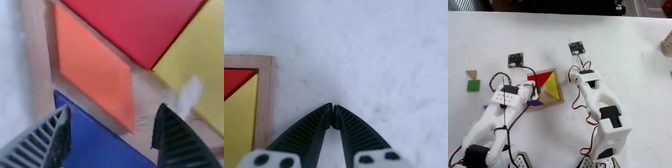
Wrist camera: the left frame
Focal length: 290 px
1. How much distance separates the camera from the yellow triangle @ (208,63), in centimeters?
Somewhere near 16.3 cm.
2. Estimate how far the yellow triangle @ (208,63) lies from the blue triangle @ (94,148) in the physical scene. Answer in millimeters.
I'd say 76 mm.
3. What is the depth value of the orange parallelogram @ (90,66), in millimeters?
Around 150 mm.
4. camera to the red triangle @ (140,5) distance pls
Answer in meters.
Maybe 0.151 m.
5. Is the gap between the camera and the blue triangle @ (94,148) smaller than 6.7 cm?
no
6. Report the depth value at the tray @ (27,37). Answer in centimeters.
Roughly 14.4 cm.
